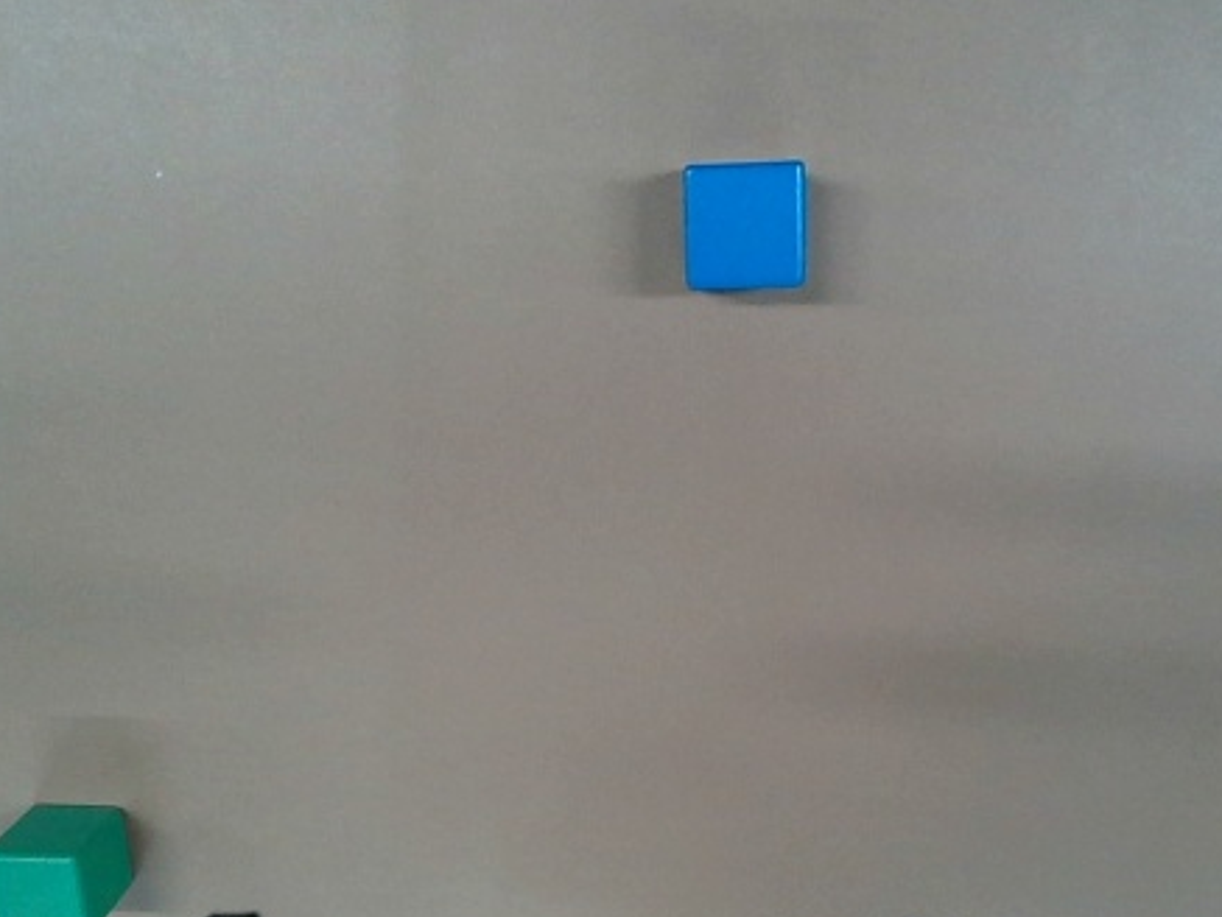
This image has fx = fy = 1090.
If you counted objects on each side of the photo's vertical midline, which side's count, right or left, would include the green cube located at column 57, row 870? left
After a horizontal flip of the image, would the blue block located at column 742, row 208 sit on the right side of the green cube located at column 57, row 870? no
